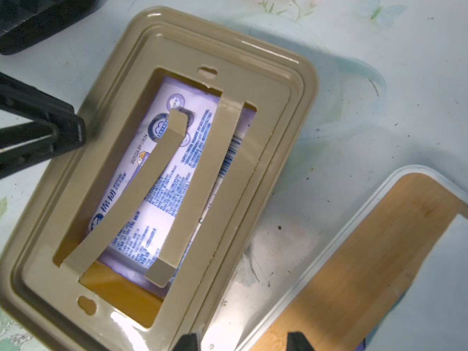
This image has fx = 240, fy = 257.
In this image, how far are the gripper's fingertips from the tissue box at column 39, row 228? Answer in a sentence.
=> Right now, the tissue box at column 39, row 228 is 17.2 cm from the gripper tips.
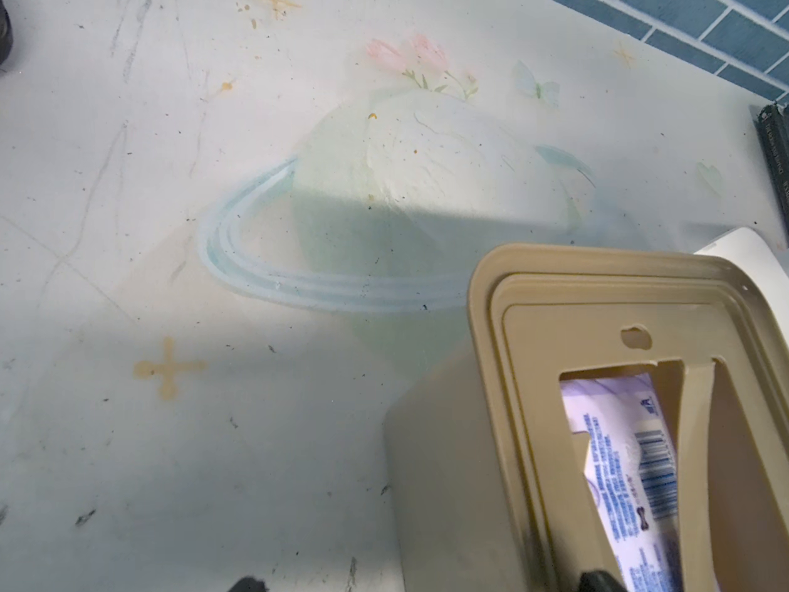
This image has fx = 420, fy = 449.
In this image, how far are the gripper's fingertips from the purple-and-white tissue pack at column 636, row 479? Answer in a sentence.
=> Right now, the purple-and-white tissue pack at column 636, row 479 is 7.1 cm from the gripper tips.
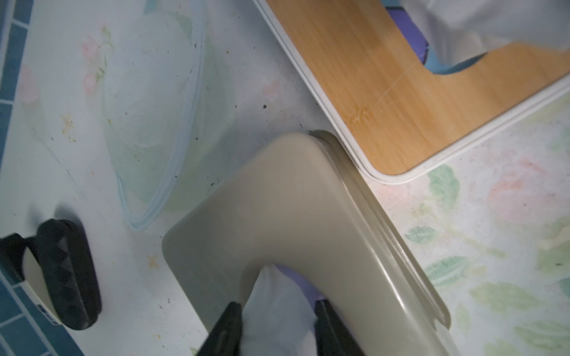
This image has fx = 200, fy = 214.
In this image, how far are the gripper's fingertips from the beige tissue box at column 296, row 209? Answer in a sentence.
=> Right now, the beige tissue box at column 296, row 209 is 4.3 cm from the gripper tips.
